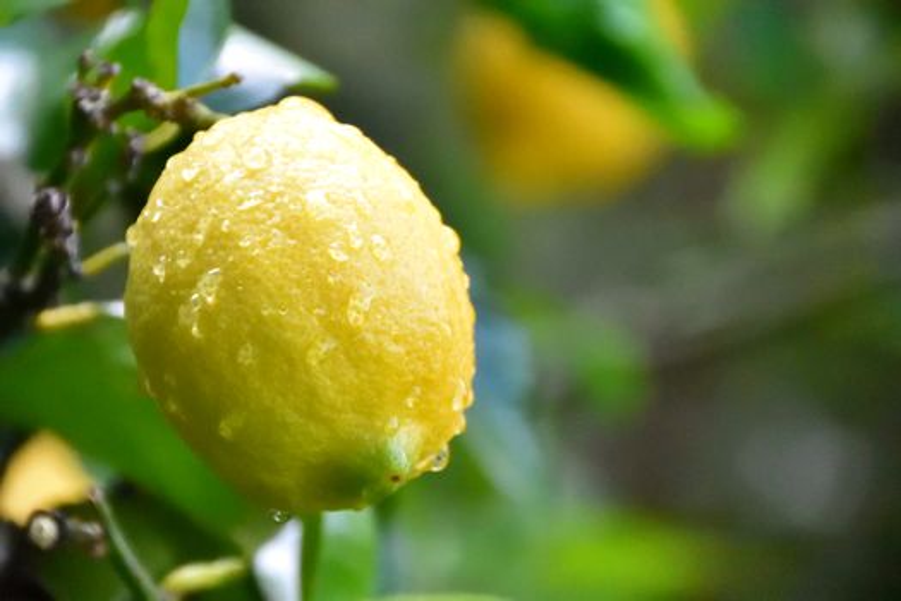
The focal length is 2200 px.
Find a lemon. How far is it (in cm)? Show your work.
Location: (301, 311)
Opposite edges: (225, 119), (373, 500)
Size in the image = sqrt((373 - 225)^2 + (500 - 119)^2) = 409 px
True size: about 7.4 cm
Depth = focal length * true size / size in the image = 2200 * 7.4 / 409 = 39.8 cm
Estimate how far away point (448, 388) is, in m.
0.407
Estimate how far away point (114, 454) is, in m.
0.525
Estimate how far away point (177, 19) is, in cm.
46.0
